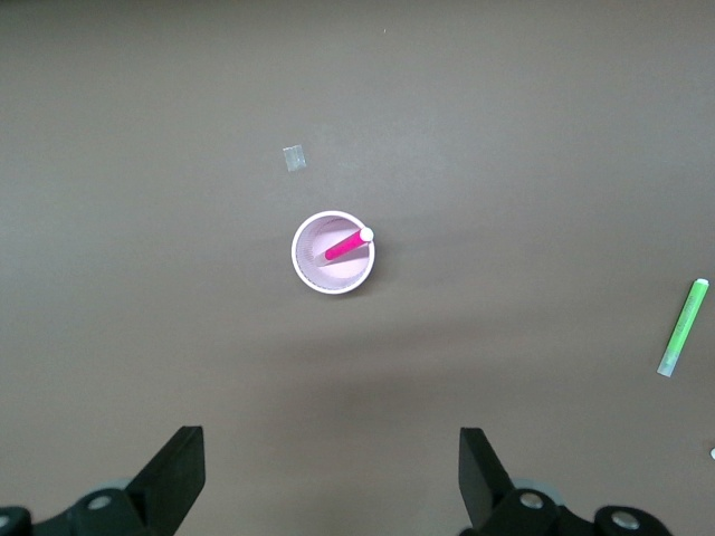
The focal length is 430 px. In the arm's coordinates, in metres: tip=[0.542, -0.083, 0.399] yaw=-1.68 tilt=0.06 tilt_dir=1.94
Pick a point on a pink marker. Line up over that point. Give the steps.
Pink marker: at (361, 237)
Spot straight below the gripper: (370, 284)
Error right in the picture ≈ -0.005 m
Error up in the picture ≈ 0.065 m
Picture right, in the arm's axes = (cos(yaw), sin(yaw)) = (cos(-1.68), sin(-1.68)) = (-0.109, -0.994)
Picture up, in the arm's axes = (-sin(yaw), cos(yaw)) = (0.994, -0.109)
Move = error right × picture right + error up × picture up = -0.005 × (-0.109, -0.994) + 0.065 × (0.994, -0.109) = (0.065, -0.002) m
New position = tip + move = (0.542, -0.083) + (0.065, -0.002) = (0.607, -0.085) m
Length of the move = √(0.065² + (-0.002)²) = 0.065 m
Already lined up (within 0.02 m)? 0.065 ≥ 0.02, so no
